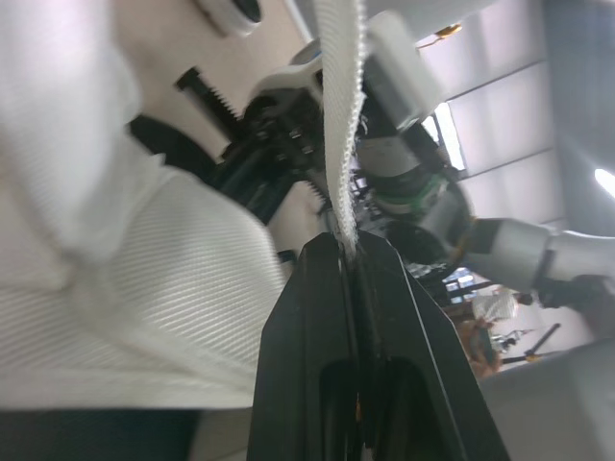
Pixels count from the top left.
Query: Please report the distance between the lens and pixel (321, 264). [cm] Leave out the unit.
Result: 7.5
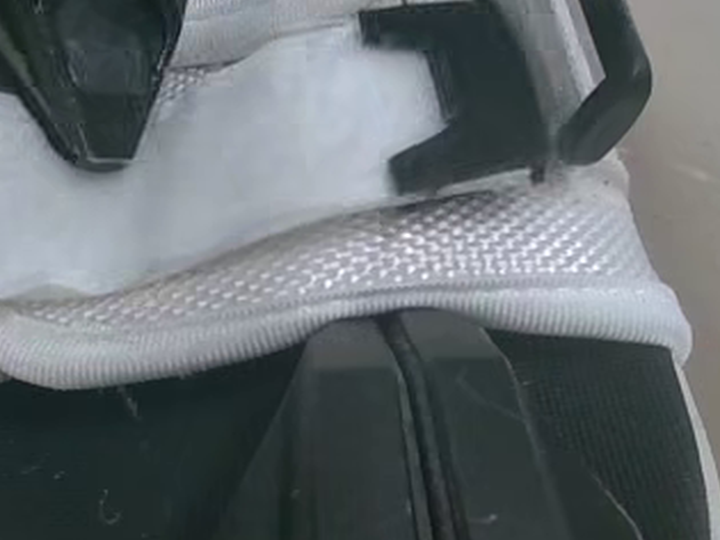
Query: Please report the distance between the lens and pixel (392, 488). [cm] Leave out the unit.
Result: 6.2
